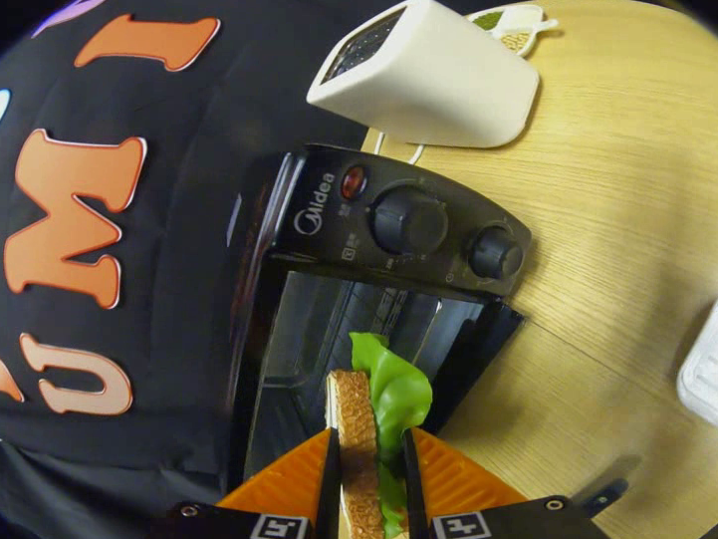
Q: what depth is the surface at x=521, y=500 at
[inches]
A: 2.5
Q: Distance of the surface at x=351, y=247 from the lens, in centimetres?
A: 14.8
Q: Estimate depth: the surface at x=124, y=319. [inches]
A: 21.9
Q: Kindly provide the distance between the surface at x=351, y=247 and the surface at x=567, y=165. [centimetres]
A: 20.4
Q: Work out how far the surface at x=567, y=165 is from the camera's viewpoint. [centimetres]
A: 21.4
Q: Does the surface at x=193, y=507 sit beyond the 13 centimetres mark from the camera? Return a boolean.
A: false
